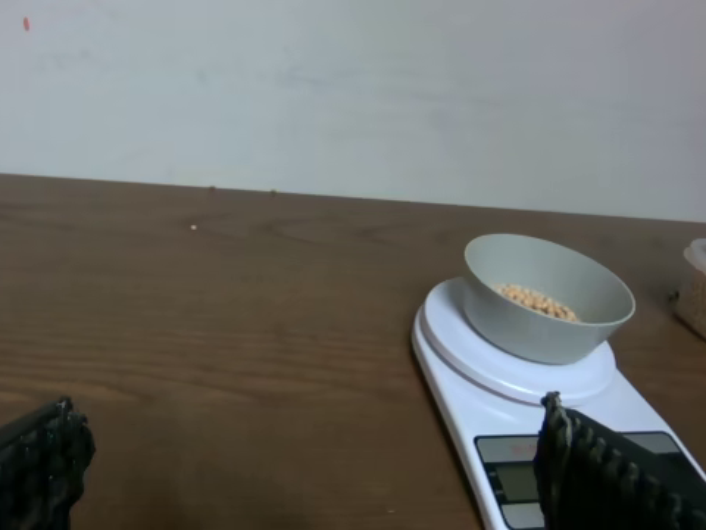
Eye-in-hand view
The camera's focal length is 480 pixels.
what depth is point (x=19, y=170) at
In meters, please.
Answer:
Roughly 0.525 meters.
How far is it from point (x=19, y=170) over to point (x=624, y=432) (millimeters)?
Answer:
Approximately 638 millimeters.
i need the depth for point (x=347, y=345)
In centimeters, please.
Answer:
I'd say 37.5 centimeters.
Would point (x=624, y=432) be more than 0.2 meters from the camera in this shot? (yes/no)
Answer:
Yes.
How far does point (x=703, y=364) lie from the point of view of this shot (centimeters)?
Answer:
Around 44.7 centimeters.
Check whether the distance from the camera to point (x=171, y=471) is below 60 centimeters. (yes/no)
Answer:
Yes.
